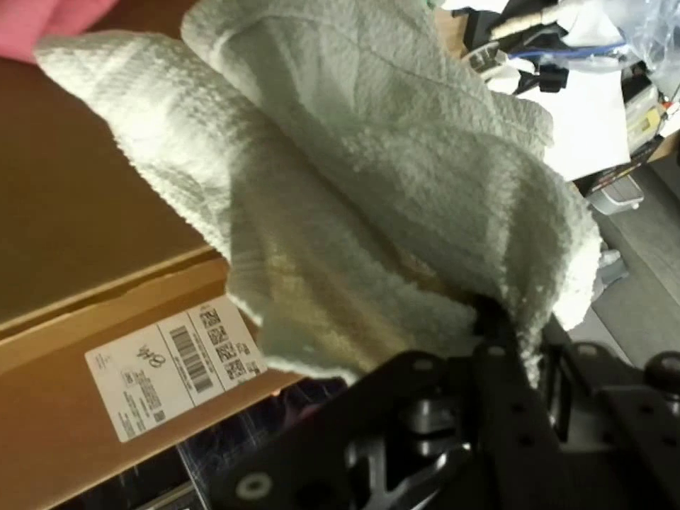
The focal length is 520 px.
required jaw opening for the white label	99 mm
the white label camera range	533 mm
